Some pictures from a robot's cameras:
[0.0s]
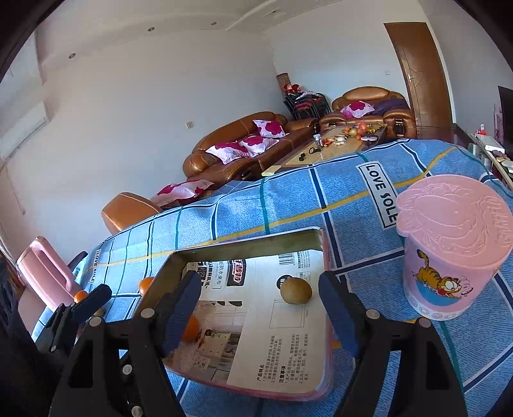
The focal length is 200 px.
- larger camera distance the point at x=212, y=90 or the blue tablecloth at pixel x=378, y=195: the point at x=212, y=90
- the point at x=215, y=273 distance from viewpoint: 0.248 m
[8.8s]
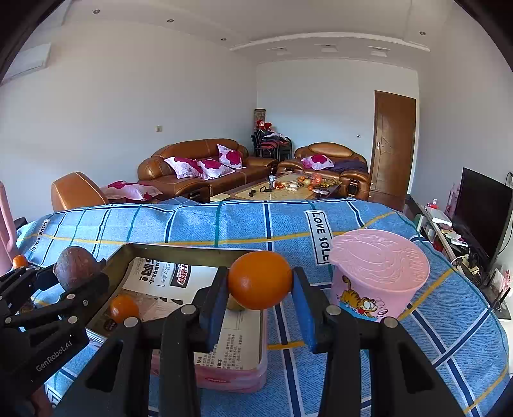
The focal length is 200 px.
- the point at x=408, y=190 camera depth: 3.204 m
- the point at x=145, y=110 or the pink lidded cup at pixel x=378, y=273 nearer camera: the pink lidded cup at pixel x=378, y=273
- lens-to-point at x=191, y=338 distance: 0.062 m
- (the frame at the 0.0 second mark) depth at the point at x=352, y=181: 0.225 m
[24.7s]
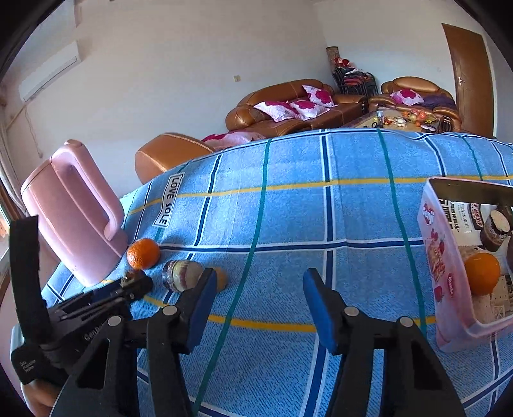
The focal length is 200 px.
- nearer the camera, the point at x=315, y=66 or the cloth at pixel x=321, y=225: the cloth at pixel x=321, y=225
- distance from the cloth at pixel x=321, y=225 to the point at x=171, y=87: 2.339 m
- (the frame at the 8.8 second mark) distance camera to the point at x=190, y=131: 2.790 m
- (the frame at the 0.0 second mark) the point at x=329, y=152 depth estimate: 1.380 m
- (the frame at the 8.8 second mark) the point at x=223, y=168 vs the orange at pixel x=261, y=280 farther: the point at x=223, y=168
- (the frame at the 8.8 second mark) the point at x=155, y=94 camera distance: 2.030 m
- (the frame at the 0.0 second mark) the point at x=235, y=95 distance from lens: 2.865 m
